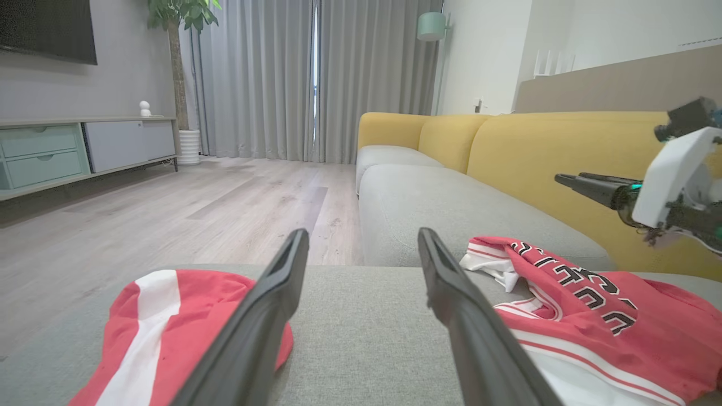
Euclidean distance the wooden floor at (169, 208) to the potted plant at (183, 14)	6.8 feet
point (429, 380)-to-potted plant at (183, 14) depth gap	7.4 feet
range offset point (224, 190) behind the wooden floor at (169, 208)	1.5 feet
